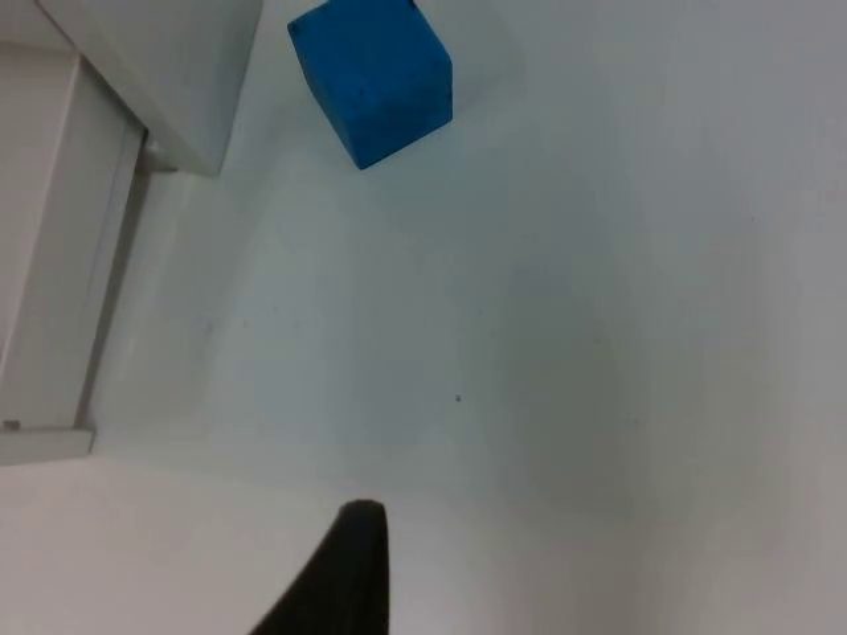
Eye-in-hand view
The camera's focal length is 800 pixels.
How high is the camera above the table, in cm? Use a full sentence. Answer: The camera is 33.5 centimetres above the table.
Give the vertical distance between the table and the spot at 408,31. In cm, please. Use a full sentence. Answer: Measured up from the table, the spot at 408,31 is at 5.0 centimetres.
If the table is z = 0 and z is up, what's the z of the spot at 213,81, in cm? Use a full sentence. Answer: Measured up from the table, the spot at 213,81 is at 3.3 centimetres.
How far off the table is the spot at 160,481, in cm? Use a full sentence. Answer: The spot at 160,481 is 0.0 centimetres above the table.
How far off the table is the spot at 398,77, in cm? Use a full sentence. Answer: Measured up from the table, the spot at 398,77 is at 5.0 centimetres.
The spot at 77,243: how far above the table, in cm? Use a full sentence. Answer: The spot at 77,243 is 5.3 centimetres above the table.
